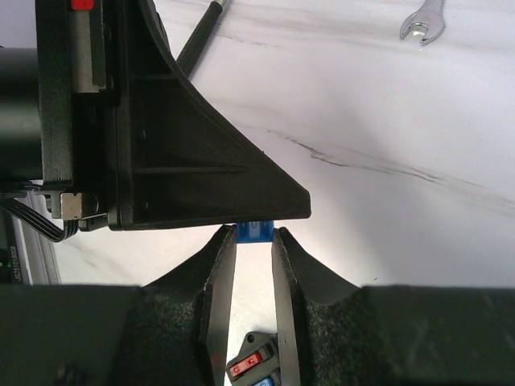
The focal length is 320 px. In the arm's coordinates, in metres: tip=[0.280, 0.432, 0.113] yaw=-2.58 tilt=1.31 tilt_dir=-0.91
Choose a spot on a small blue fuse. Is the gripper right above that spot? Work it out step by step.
Small blue fuse: at (254, 231)
Spot straight below the gripper: (247, 233)
Gap right in the image ≈ 0.004 m
Gap up in the image ≈ 0.001 m
Image right, in the arm's axes = (cos(yaw), sin(yaw)) = (cos(-2.58), sin(-2.58)) = (-0.846, -0.533)
Image up, in the arm's axes = (-sin(yaw), cos(yaw)) = (0.533, -0.846)
Move = gap right * image right + gap up * image up = 0.004 * (-0.846, -0.533) + 0.001 * (0.533, -0.846) = (-0.003, -0.003) m
Goal = tip + move = (0.280, 0.432) + (-0.003, -0.003) = (0.277, 0.429) m
Distance to move = sqrt((-0.003)^2 + (-0.003)^2) = 0.004 m
Lined up (within 0.02 m)? 0.004 < 0.02, so yes
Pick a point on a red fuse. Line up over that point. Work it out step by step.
Red fuse: at (254, 359)
Spot straight below the gripper: (247, 233)
Gap right in the image ≈ -0.020 m, ignoring height (the point only appears right of the landing spot because of the viewpoint)
Gap up in the image ≈ -0.058 m
Image right, in the arm's axes = (cos(yaw), sin(yaw)) = (cos(-2.58), sin(-2.58)) = (-0.846, -0.533)
Image up, in the arm's axes = (-sin(yaw), cos(yaw)) = (0.533, -0.846)
Move = gap right * image right + gap up * image up = -0.020 * (-0.846, -0.533) + (-0.058) * (0.533, -0.846) = (-0.014, 0.060) m
Goal = tip + move = (0.280, 0.432) + (-0.014, 0.060) = (0.266, 0.492) m
Distance to move = sqrt((-0.014)^2 + 0.060^2) = 0.062 m
Already lined up (within 0.02 m)? 0.062 >= 0.02, so no
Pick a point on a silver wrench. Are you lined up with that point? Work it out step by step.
Silver wrench: at (428, 19)
Spot straight below the gripper: (247, 233)
Gap right in the image ≈ 0.124 m
Gap up in the image ≈ 0.196 m
Image right, in the arm's axes = (cos(yaw), sin(yaw)) = (cos(-2.58), sin(-2.58)) = (-0.846, -0.533)
Image up, in the arm's axes = (-sin(yaw), cos(yaw)) = (0.533, -0.846)
Move = gap right * image right + gap up * image up = 0.124 * (-0.846, -0.533) + 0.196 * (0.533, -0.846) = (0.000, -0.232) m
Goal = tip + move = (0.280, 0.432) + (0.000, -0.232) = (0.280, 0.200) m
Distance to move = sqrt(0.000^2 + (-0.232)^2) = 0.232 m
Lined up (within 0.02 m)? 0.232 >= 0.02, so no
